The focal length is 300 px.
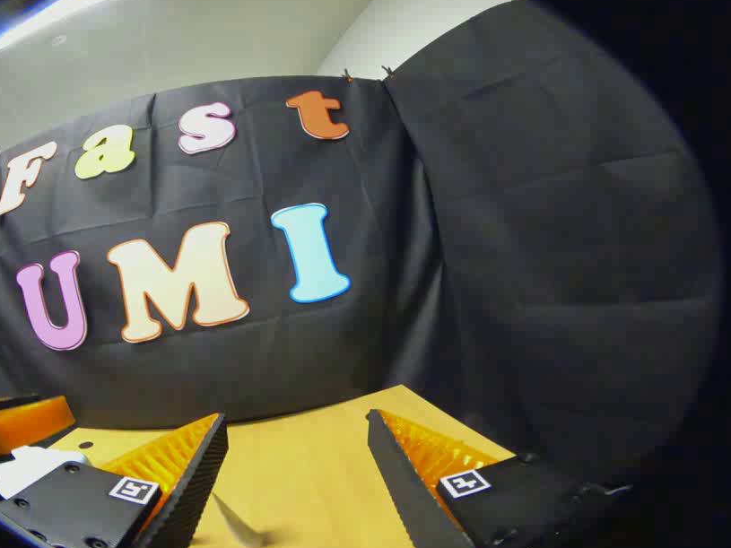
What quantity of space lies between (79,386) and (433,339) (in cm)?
114.2

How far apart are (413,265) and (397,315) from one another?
18.4 cm

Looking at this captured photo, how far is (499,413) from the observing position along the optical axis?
29.61 inches

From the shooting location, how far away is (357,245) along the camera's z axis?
845 mm

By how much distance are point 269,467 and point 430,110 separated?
129.4 centimetres

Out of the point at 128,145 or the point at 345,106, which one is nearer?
the point at 128,145

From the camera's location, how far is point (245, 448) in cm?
52.7

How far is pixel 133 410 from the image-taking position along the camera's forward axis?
52.6 centimetres

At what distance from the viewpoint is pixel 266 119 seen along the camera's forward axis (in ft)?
2.674

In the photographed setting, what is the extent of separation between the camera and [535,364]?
668mm

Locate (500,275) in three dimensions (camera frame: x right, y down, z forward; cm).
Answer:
(39.9, 0.0, 77.0)

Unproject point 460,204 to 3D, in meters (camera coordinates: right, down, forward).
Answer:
(0.313, -0.248, 0.862)

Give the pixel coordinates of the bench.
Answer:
(332, 514)

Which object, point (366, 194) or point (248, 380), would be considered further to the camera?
point (366, 194)

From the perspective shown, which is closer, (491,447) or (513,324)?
(491,447)

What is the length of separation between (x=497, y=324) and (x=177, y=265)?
932mm

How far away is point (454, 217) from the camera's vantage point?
890 mm

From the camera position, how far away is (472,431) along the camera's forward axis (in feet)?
1.684
